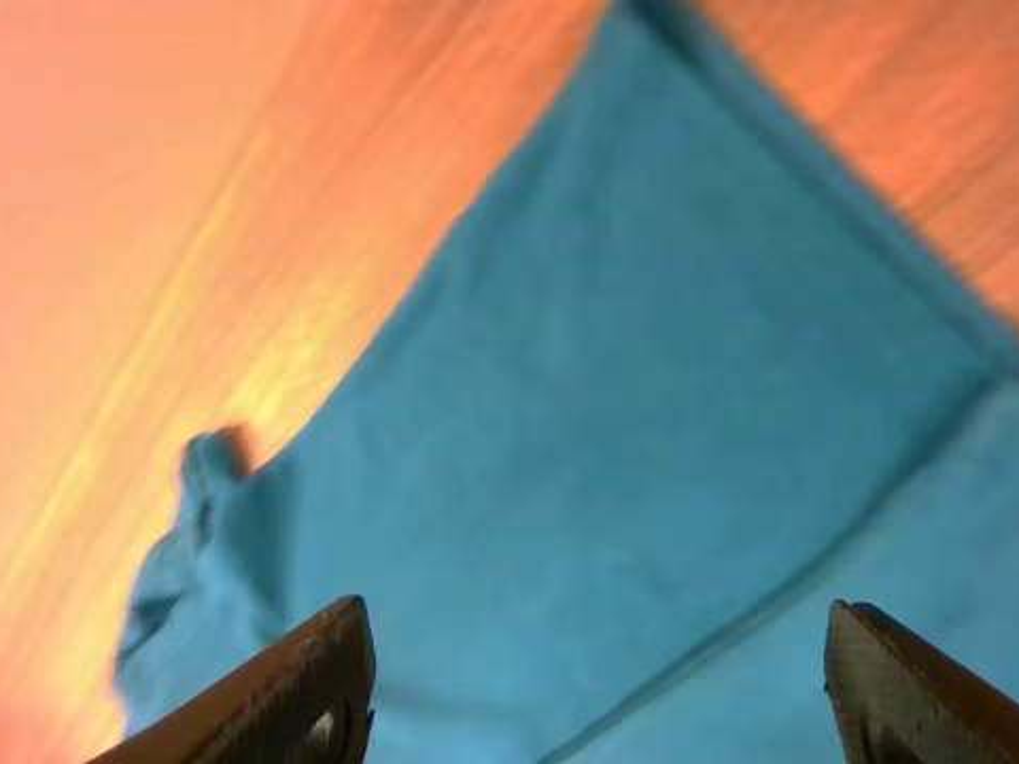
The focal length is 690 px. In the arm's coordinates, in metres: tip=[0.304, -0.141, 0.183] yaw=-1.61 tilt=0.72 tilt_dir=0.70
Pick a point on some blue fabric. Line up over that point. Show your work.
Blue fabric: at (691, 423)
Spot straight below the gripper: (877, 507)
Offset right in the picture ≈ -0.077 m
Offset up in the picture ≈ 0.033 m
Picture right, in the arm's axes = (cos(yaw), sin(yaw)) = (cos(-1.61), sin(-1.61)) = (-0.039, -0.999)
Picture up, in the arm's axes = (-sin(yaw), cos(yaw)) = (0.999, -0.039)
Move = offset right · picture right + offset up · picture up = -0.077 · (-0.039, -0.999) + 0.033 · (0.999, -0.039) = (0.036, 0.076) m
Target = tip + move = (0.304, -0.141) + (0.036, 0.076) = (0.340, -0.065) m
Distance to move = √(0.036² + 0.076²) = 0.084 m
Lined up before moving (within 0.02 m)? 0.084 ≥ 0.02, so no
